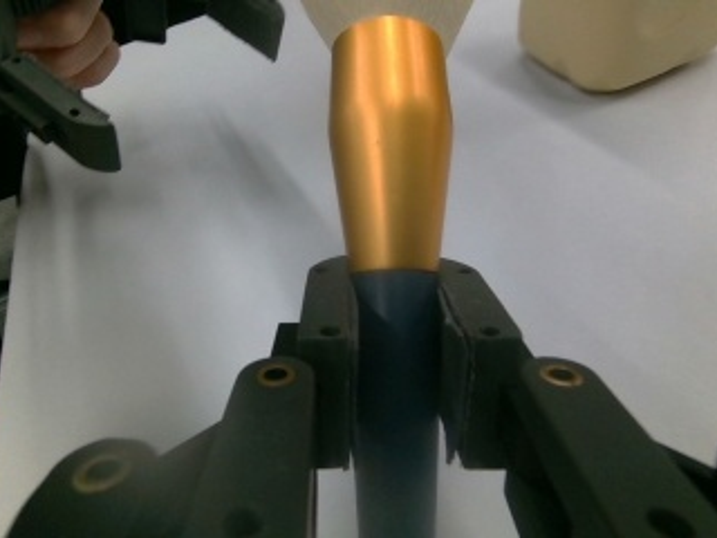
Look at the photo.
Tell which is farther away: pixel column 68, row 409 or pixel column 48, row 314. pixel column 48, row 314
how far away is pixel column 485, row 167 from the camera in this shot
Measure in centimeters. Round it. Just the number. 23
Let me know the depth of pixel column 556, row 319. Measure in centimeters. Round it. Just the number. 17
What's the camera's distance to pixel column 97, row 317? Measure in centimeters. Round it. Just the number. 22
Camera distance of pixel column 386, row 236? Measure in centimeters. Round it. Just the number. 8
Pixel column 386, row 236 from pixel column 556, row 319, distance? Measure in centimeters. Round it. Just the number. 12
